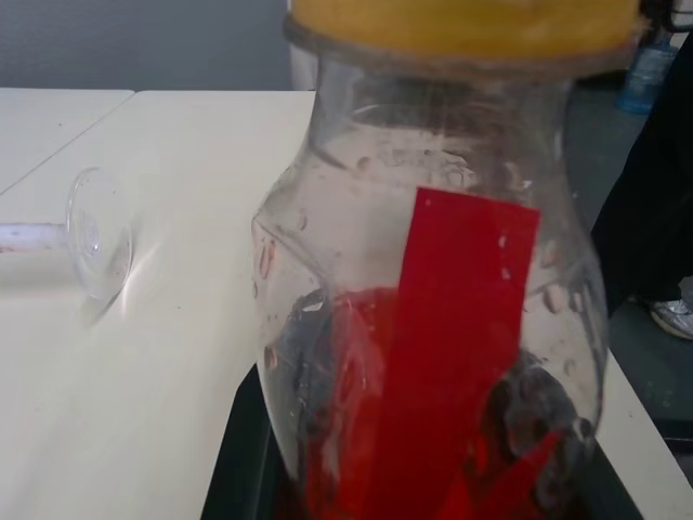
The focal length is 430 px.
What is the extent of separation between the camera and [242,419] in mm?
67

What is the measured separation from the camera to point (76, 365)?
19.5cm

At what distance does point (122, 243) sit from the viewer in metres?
0.25

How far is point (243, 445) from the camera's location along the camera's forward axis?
0.06 m

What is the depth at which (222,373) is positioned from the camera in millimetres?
191

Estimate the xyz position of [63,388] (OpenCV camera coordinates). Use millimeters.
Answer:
(-125, 56, 185)

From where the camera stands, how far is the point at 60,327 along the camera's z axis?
0.21m

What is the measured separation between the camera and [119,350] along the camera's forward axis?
20.2cm

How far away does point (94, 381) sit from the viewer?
187 millimetres

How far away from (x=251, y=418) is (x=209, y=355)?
0.14m

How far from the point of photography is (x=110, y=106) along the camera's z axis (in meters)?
0.49

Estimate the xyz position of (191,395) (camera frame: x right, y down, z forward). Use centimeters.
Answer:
(-6.7, 5.8, 18.2)

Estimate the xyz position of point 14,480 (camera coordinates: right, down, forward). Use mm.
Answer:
(-122, 80, 153)

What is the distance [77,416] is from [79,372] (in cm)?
2.5

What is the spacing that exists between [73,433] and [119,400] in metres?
0.02
